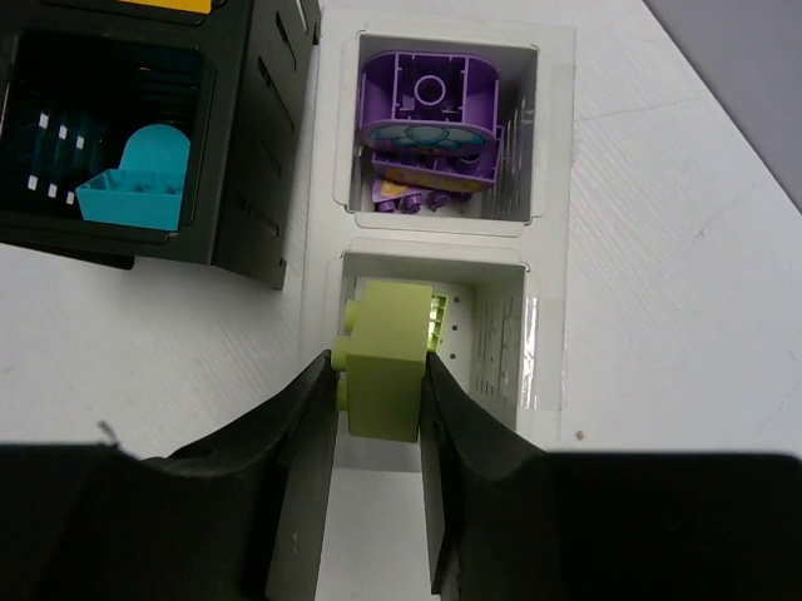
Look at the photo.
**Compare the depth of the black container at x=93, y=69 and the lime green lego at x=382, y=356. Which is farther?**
black container

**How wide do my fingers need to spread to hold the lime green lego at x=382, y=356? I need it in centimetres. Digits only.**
2.4

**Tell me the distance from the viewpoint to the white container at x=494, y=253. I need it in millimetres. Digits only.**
197

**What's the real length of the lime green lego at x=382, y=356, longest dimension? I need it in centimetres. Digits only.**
4.4

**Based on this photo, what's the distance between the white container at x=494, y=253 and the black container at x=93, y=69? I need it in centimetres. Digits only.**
20.0

